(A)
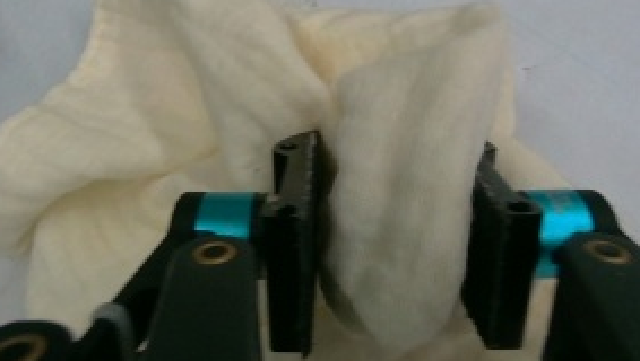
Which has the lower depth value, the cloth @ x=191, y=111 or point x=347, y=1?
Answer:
The cloth @ x=191, y=111.
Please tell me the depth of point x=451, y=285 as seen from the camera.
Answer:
8.5 centimeters.
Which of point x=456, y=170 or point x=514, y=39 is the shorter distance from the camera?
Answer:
Point x=456, y=170.
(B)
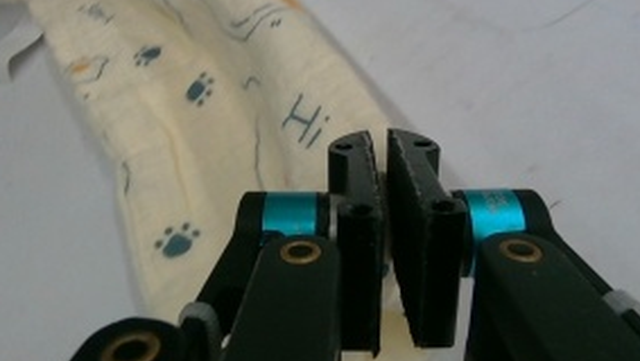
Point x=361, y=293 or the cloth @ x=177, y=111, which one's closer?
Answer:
Point x=361, y=293.
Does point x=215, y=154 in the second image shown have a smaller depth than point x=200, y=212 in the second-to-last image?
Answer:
No.
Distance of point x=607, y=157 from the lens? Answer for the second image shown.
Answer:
15.8 centimeters.
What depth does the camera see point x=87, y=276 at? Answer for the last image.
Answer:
19.9 centimeters.
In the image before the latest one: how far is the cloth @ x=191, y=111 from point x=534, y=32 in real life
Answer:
11.5 centimeters.
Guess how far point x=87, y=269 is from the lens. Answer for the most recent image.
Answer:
20.1 centimeters.
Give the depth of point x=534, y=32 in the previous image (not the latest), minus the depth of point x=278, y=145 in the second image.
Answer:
-2.4 centimeters.
